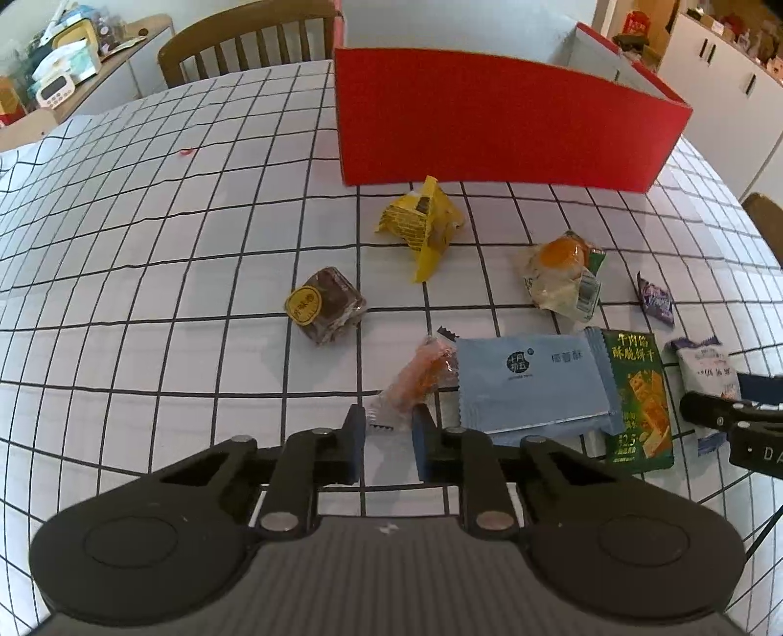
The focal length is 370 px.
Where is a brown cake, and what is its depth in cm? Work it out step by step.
Location: (325, 304)
Endpoints: (300, 328), (352, 284)
Size in pixels = √((352 - 300)² + (328 - 284)²) = 68 px
True size ≈ 3.4 cm
Depth = focal length · true size / size in pixels = 370 · 3.4 / 68 = 18.5 cm
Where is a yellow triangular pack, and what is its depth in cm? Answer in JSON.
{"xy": [423, 225], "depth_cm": 19.1}
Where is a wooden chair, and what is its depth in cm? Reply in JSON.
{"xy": [244, 44], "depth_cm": 64.4}
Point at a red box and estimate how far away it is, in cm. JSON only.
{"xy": [498, 127], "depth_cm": 21.0}
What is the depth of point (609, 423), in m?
0.157
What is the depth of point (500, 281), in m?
0.216
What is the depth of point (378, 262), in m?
0.220
